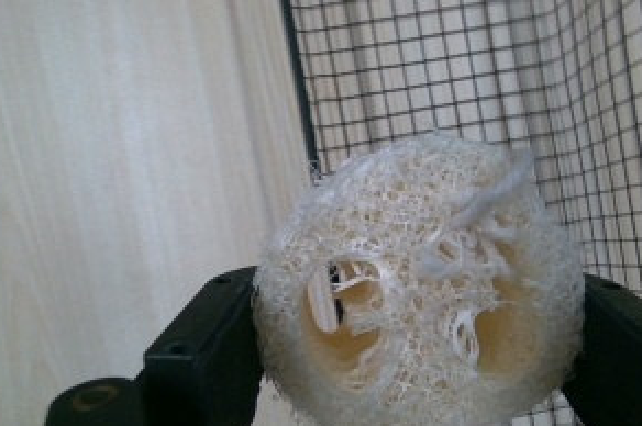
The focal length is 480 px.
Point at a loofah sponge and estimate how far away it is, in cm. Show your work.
Pixel: (438, 247)
Opposite edges: (265, 358), (569, 242)
Apparent size = sqrt((569 - 265)**2 + (358 - 242)**2) = 325 px
Actual size ~ 5.8 cm
Distance = focal length * actual size / apparent size = 480 * 5.8 / 325 = 8.6 cm
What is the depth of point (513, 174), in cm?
8.0
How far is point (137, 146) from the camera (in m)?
0.259
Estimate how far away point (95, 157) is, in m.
0.258
